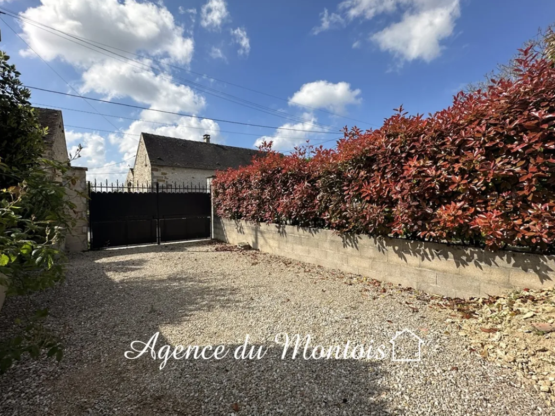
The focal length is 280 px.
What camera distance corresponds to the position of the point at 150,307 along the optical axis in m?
3.33

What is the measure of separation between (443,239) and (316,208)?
217 centimetres

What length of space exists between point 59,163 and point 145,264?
11.9 ft

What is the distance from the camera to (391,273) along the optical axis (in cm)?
402

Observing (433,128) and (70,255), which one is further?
(70,255)

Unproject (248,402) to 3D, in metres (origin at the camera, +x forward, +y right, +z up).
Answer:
(1.76, -0.18, -1.23)

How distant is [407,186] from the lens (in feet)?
11.5

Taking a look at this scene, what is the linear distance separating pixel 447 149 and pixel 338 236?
2148 millimetres

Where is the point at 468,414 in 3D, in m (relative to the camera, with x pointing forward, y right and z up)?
(1.63, 1.12, -1.21)

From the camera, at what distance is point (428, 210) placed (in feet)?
11.1

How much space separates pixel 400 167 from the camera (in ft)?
12.1

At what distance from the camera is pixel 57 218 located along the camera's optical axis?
2.33 m

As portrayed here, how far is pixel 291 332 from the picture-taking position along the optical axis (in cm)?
267

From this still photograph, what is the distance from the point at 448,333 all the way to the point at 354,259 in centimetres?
201

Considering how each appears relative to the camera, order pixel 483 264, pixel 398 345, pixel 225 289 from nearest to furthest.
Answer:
pixel 398 345 → pixel 483 264 → pixel 225 289

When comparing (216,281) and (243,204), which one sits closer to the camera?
(216,281)

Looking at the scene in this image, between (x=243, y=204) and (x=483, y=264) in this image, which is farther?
(x=243, y=204)

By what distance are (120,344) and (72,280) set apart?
2.75m

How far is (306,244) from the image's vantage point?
548cm

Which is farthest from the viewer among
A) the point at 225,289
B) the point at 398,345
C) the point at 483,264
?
the point at 225,289

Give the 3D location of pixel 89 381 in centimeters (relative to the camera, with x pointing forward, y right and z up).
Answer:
(197, -133, -122)

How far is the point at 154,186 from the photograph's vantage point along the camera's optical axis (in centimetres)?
1761

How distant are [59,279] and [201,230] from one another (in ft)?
22.5
